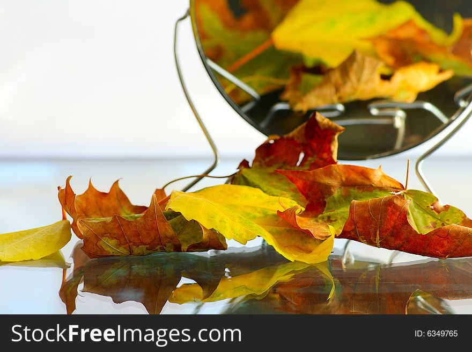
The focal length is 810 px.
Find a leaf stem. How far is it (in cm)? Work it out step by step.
Pixel: (198, 176)
Edge pixels: (162, 186), (237, 172)
Apparent span = √((237 − 162)² + (186 − 172)²) = 76 px
True span ≈ 3.8 cm
Distance = focal length × true span / apparent span = 810 × 3.8 / 76 = 40.5 cm
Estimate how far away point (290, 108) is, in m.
0.533
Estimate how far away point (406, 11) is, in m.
0.532
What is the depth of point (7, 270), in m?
0.328
